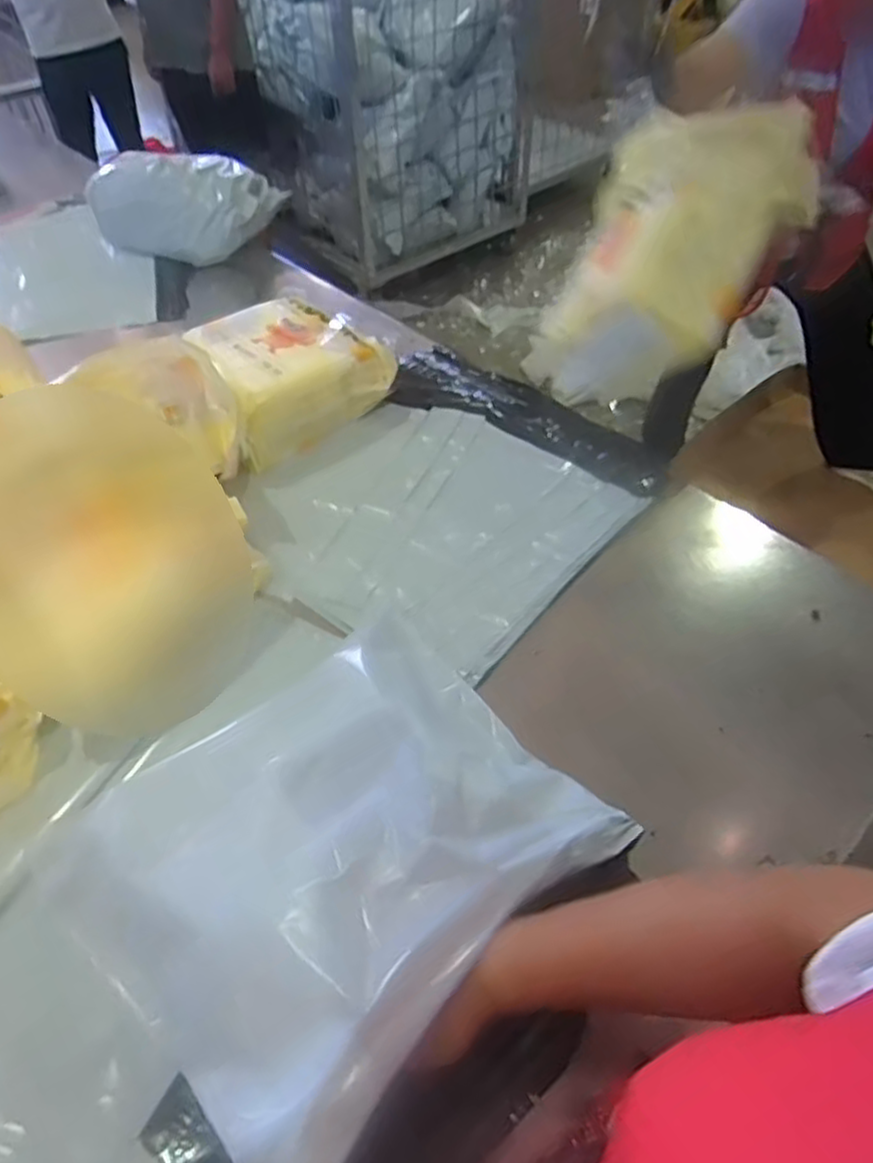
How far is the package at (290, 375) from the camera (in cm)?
104.6
